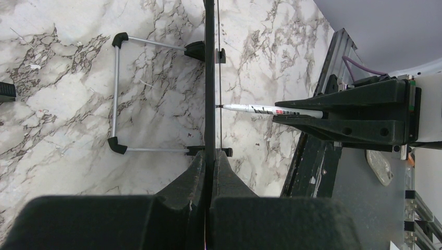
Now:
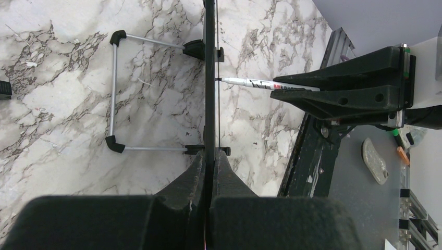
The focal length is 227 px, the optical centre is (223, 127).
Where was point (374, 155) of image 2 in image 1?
[378, 156]
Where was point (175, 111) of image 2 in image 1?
[177, 112]
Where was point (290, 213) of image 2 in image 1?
on the gripper
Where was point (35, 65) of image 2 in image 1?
[39, 68]
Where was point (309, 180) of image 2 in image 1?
[312, 182]
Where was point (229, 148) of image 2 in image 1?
[230, 149]
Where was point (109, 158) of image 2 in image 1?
[111, 159]
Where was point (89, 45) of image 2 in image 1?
[92, 47]
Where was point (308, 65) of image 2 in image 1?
[310, 66]
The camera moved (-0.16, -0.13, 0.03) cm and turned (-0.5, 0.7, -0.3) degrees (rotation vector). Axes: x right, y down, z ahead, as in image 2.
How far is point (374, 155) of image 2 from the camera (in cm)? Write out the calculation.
Match in image 1: (378, 156)
Lens distortion: small
Without the rotation = (378, 156) rotated by (0.5, -0.7, 0.3) degrees = (374, 155)
Parallax in x = 374 - 374 = 0 px, too small to triangulate
Estimated depth ≈ 67.5 cm
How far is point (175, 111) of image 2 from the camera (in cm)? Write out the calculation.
Match in image 1: (177, 112)
Lens distortion: small
Without the rotation = (177, 112) rotated by (0.5, -0.7, 0.3) degrees = (174, 110)
Parallax in x = 174 - 175 = -1 px, too small to triangulate
Estimated depth ≈ 32.6 cm
